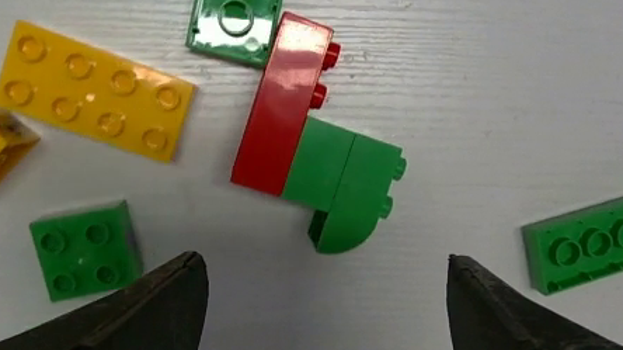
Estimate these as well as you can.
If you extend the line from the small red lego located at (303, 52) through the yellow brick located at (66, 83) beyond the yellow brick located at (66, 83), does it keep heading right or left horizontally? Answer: left
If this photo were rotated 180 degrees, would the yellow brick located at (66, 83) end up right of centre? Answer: yes
